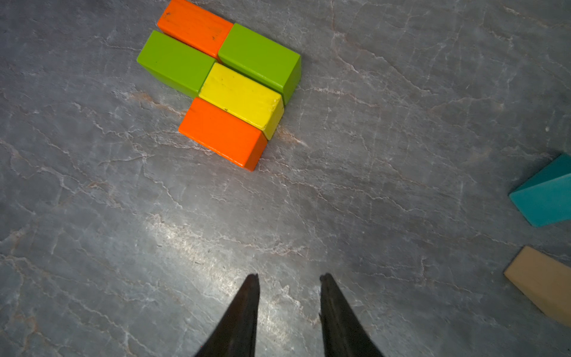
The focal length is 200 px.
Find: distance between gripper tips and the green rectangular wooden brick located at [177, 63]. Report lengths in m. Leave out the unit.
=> 0.17
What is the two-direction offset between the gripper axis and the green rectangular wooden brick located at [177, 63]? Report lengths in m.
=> left 0.09 / up 0.09
